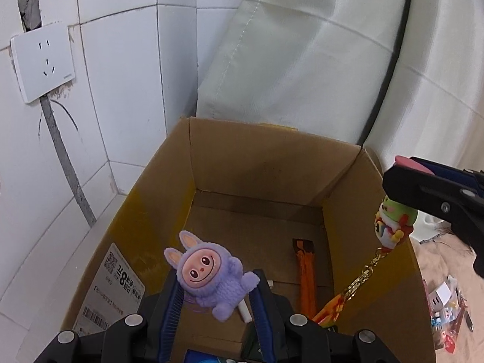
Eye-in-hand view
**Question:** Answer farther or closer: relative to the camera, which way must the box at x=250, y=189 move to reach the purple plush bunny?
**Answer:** closer

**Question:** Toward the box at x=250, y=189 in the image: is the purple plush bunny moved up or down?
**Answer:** up

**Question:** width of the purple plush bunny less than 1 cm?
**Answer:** No.

